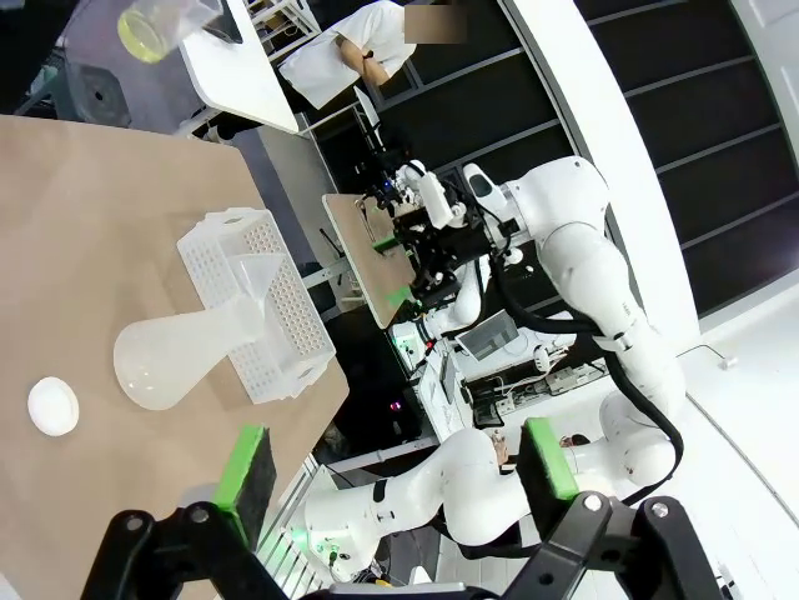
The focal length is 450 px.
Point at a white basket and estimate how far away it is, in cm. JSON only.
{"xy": [294, 331], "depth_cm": 80.2}
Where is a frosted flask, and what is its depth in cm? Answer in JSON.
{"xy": [169, 360], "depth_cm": 39.8}
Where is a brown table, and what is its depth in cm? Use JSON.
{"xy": [75, 225], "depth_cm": 41.8}
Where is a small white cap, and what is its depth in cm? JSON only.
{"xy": [54, 406], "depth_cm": 31.7}
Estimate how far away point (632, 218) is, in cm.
404.9
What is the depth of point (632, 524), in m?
0.093
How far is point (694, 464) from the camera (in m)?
2.785
